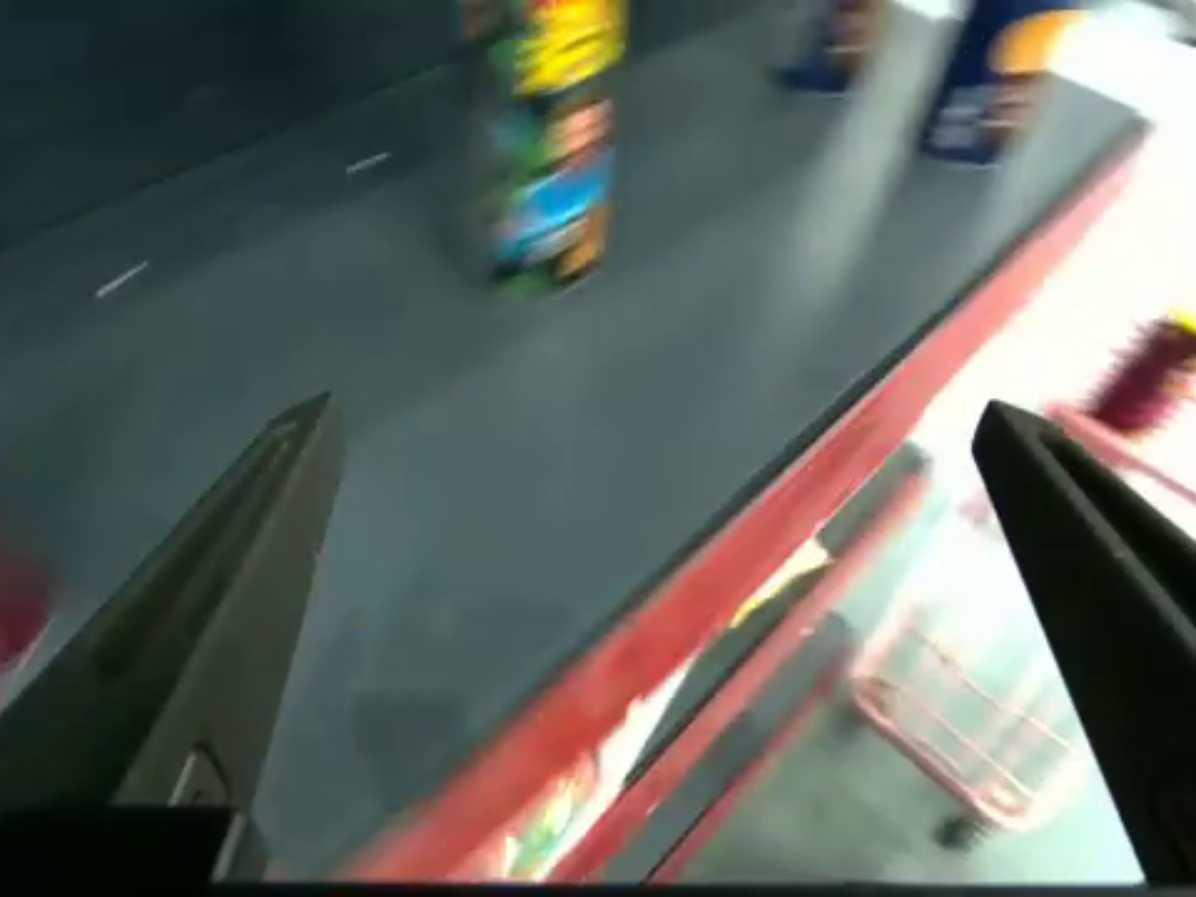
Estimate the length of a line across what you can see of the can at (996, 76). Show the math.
Physical span ~ 5.5 cm
Edges: (954, 56), (1037, 96)
Span in the image = sqrt((1037 - 954)**2 + (96 - 56)**2) = 92 px
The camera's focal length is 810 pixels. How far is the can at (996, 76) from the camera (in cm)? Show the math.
Depth = focal length * physical span / span in the image = 810 * 5.5 / 92 = 48.4 cm
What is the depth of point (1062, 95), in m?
0.593
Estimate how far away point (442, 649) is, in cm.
30.5
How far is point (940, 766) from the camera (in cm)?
120.1
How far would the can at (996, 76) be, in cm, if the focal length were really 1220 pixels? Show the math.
Depth = focal length * physical span / span in the image = 1220 * 5.5 / 92 = 72.9 cm
